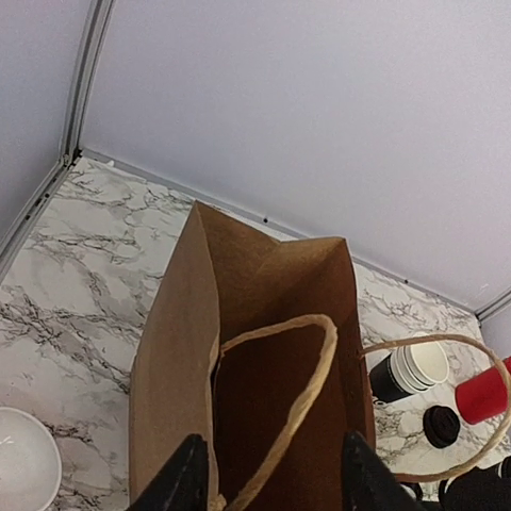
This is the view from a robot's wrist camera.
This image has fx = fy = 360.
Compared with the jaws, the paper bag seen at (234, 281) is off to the left.
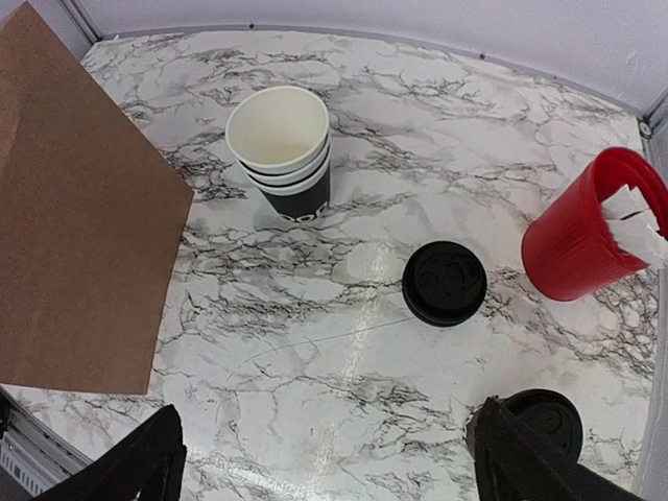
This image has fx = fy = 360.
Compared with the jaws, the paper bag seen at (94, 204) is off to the left.
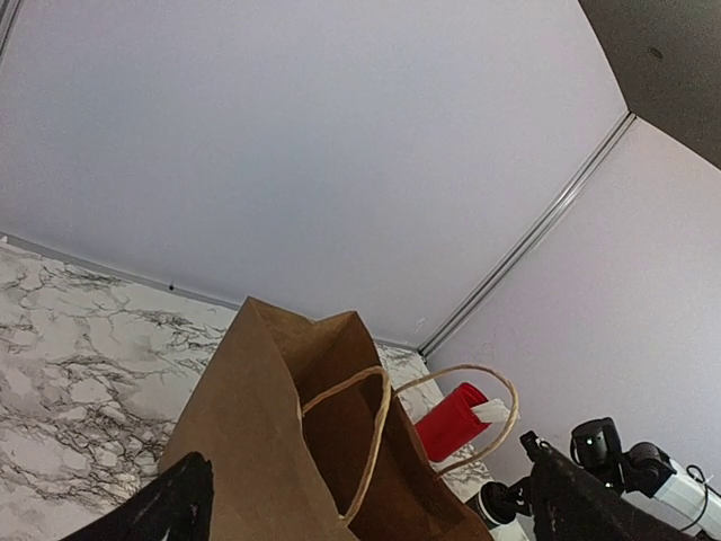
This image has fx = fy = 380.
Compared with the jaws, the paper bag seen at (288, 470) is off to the left.
